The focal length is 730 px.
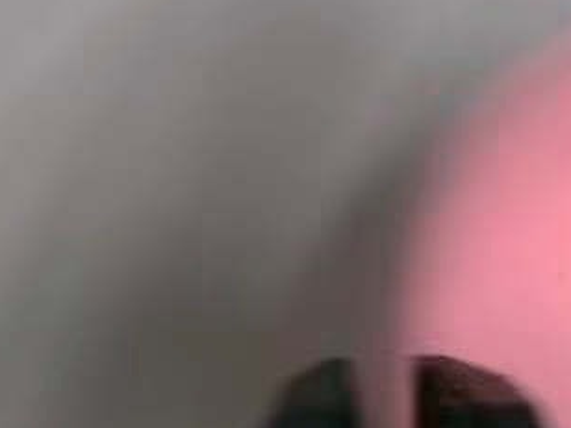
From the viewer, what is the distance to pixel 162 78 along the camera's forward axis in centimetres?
16.9

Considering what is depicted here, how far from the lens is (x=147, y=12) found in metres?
0.179

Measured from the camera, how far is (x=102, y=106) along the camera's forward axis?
0.532 ft

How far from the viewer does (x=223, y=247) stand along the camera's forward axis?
5.88 inches

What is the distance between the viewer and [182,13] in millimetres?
181

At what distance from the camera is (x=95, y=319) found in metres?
0.136

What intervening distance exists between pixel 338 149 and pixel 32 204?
6.6cm

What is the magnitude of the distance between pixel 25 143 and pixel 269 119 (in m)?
0.052

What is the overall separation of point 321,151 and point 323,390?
0.312ft

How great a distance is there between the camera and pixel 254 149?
163 mm

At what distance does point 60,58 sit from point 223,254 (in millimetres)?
59

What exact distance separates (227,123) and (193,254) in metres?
0.034

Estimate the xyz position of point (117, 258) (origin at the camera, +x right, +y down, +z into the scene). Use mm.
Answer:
(-33, 9, 144)

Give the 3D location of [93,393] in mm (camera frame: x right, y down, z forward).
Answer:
(-34, 32, 129)

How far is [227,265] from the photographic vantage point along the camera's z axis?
0.483ft

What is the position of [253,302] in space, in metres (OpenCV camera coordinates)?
(-0.006, 0.018, 0.144)

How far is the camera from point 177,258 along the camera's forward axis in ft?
0.480
